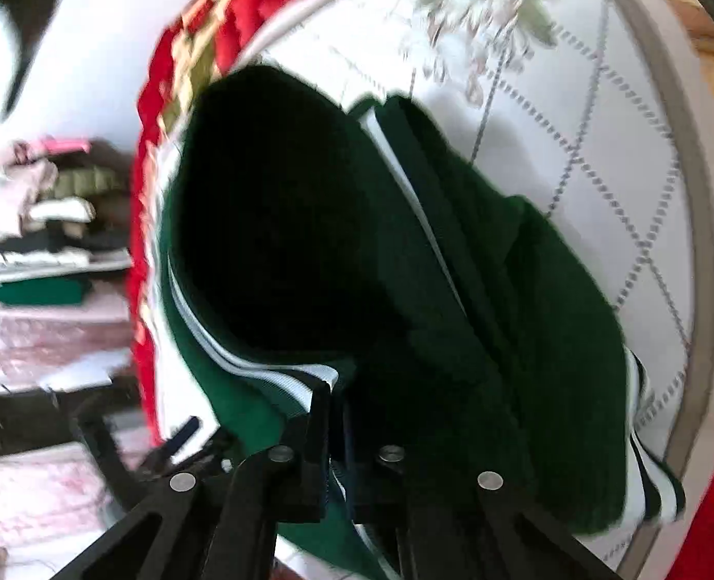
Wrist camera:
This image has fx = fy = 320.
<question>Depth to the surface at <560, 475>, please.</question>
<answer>Approximately 0.101 m.</answer>
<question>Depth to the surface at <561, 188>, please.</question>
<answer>Approximately 0.129 m.</answer>
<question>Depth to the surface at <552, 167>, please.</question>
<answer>Approximately 0.131 m.</answer>
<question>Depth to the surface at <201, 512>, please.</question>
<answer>Approximately 0.056 m.</answer>
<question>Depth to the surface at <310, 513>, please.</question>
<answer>Approximately 0.062 m.</answer>
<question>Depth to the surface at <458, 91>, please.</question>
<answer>Approximately 0.165 m.</answer>
